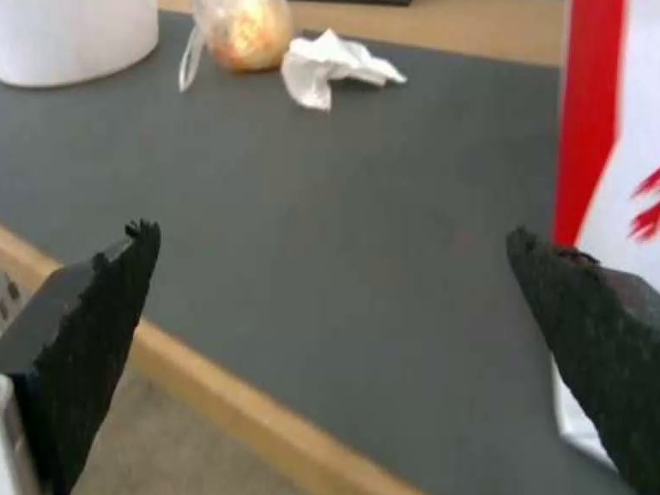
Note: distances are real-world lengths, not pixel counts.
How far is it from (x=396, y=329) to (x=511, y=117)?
22.0 cm

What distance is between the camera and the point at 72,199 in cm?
27.7

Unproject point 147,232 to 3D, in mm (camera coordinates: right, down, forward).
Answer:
(-51, -3, 113)

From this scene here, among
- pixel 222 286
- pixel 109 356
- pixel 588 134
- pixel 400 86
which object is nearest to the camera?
pixel 109 356

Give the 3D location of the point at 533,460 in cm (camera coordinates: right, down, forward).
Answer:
(7.8, 6.1, 16.6)

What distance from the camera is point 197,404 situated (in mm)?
193

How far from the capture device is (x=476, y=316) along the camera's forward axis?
21.3 cm

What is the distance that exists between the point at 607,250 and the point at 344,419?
10.7cm

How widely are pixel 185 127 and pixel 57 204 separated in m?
0.113

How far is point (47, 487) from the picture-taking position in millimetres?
72

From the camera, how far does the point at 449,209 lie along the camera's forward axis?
272 millimetres

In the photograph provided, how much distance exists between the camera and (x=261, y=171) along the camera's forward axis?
30.2 cm

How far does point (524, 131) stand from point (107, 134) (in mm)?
345

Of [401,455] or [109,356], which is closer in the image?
[109,356]

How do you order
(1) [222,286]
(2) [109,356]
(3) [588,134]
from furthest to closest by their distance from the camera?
(1) [222,286] → (3) [588,134] → (2) [109,356]

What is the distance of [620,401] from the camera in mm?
86

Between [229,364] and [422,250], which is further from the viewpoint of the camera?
[422,250]

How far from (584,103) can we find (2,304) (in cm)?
132.0

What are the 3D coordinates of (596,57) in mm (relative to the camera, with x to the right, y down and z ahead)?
(96, -52, 156)

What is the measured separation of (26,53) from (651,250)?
492mm

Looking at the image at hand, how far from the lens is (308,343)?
0.659ft

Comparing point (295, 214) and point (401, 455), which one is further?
point (295, 214)

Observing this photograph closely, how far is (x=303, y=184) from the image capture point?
0.290 m
